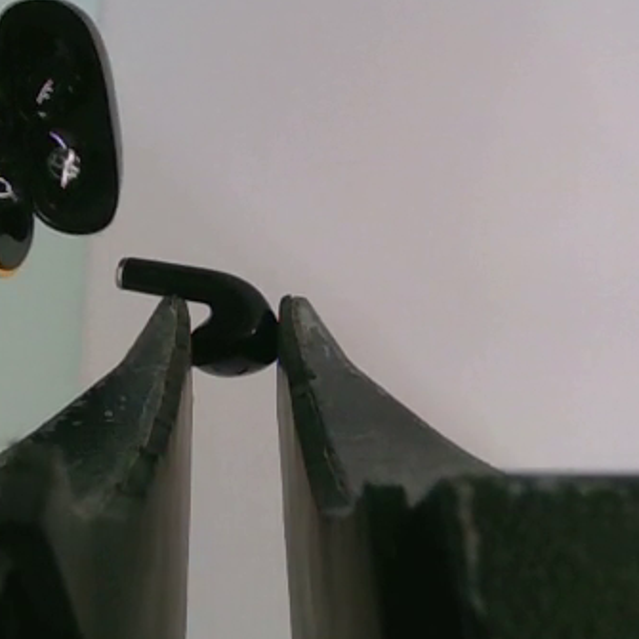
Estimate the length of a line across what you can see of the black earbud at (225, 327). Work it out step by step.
Actual size ≈ 2.6 cm
Endpoints: (162, 261), (264, 367)
Apparent size = √((264 − 162)² + (367 − 261)²) = 147 px
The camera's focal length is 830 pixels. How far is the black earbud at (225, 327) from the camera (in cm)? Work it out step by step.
Depth = focal length × actual size ÷ apparent size = 830 × 2.6 ÷ 147 = 14.7 cm
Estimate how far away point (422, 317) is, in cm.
73.1
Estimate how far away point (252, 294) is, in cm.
14.5
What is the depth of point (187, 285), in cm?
14.5
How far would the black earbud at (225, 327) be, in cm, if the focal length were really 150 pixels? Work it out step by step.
Depth = focal length × actual size ÷ apparent size = 150 × 2.6 ÷ 147 = 2.7 cm
